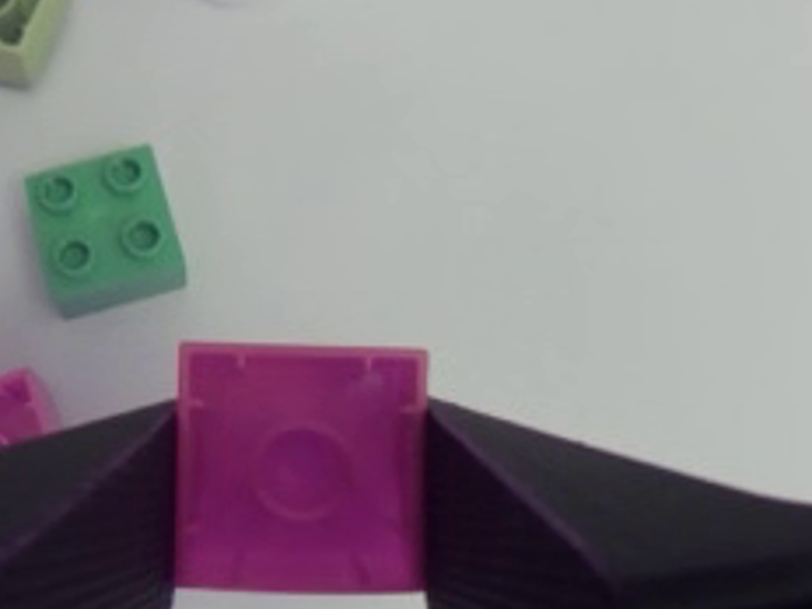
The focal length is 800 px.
Would you mind estimating how wide the four-stud brick at (x=103, y=222) is? Tell me briefly.
Somewhere near 0.032 meters.

How far into the scene is the four-stud brick at (x=103, y=222), counting from the camera? Tell me briefly.
Roughly 0.176 meters.

Report the depth value at the red brick at (x=299, y=460). Tell me briefly.
Roughly 0.094 meters from the viewpoint.

